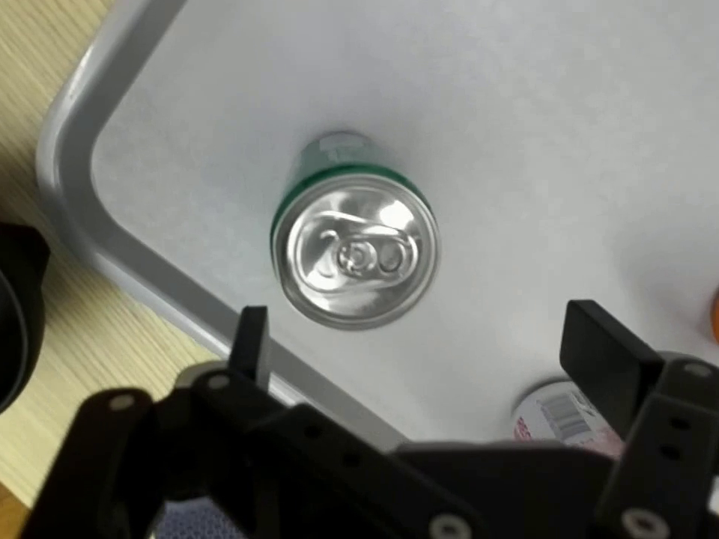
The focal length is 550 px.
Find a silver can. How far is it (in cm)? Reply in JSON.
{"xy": [353, 223], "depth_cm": 17.1}
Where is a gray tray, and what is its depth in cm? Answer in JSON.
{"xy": [580, 117], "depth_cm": 25.6}
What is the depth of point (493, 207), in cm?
27.2
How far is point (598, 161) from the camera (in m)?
0.263
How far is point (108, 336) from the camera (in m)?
0.310
